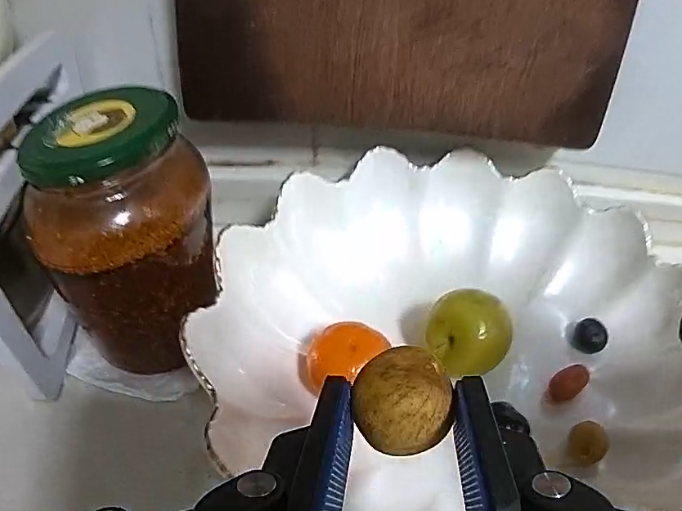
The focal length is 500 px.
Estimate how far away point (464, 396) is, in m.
0.112
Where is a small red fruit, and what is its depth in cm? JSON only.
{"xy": [568, 383], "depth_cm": 26.6}
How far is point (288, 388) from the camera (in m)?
0.252
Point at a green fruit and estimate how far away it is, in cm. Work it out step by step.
Position in the image: (470, 330)
Edge pixels: (437, 300), (499, 362)
Size in pixels = sqrt((499 - 437)^2 + (362 - 300)^2) = 88 px
True size: about 4.8 cm
Distance = focal length * true size / size in pixels = 500 * 4.8 / 88 = 27.3 cm
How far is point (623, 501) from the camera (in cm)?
20.8
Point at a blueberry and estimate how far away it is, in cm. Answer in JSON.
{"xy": [590, 334], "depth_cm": 29.3}
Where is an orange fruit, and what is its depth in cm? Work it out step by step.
Position in the image: (345, 349)
Edge pixels: (300, 367), (385, 337)
Size in pixels = sqrt((385 - 300)^2 + (367 - 337)^2) = 90 px
True size: about 4.6 cm
Distance = focal length * true size / size in pixels = 500 * 4.6 / 90 = 25.6 cm
